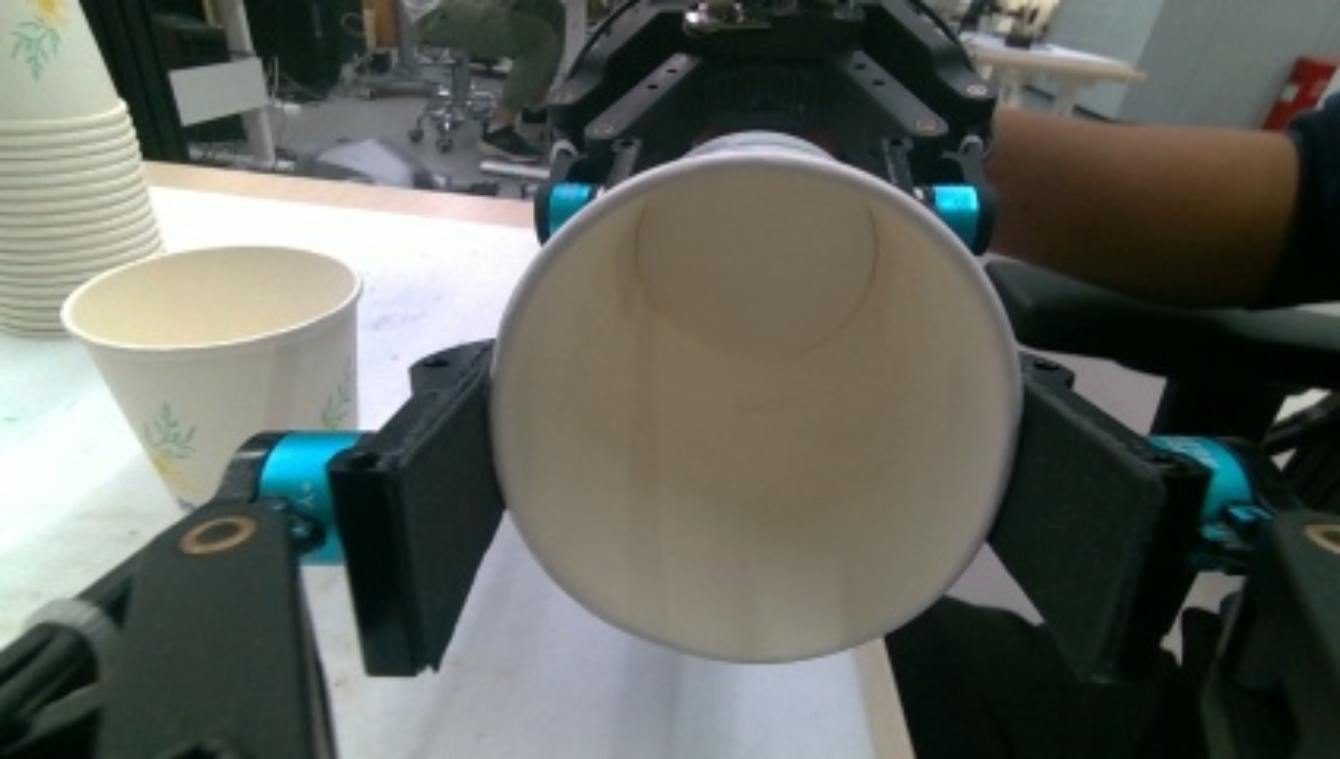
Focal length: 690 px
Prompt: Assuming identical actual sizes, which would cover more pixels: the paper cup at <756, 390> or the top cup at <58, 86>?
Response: the paper cup

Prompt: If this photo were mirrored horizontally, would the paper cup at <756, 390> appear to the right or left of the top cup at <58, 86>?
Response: left

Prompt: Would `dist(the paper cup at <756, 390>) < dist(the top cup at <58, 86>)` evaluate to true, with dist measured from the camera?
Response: yes

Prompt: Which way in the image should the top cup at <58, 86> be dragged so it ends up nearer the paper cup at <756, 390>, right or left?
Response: right

